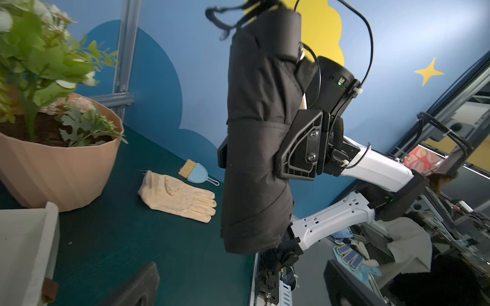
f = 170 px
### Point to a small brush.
x=195, y=172

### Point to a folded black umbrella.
x=257, y=132

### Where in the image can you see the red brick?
can't see any red brick

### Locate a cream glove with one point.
x=180, y=194

